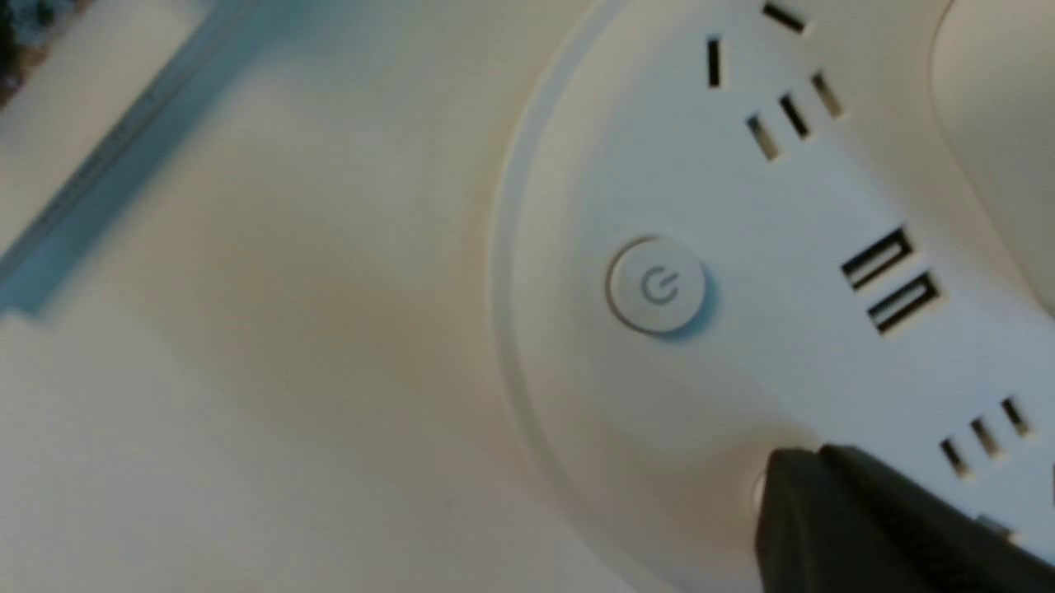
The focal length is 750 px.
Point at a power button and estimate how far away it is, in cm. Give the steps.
Position in the image: (657, 278)
Edges: (607, 286), (706, 286)
Apparent size = 706 - 607 = 99 px
True size ≈ 1.5 cm
Depth = focal length · true size / apparent size = 750 · 1.5 / 99 = 11.4 cm
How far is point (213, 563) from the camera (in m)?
0.144
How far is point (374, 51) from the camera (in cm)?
14.2
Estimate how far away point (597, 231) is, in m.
0.117
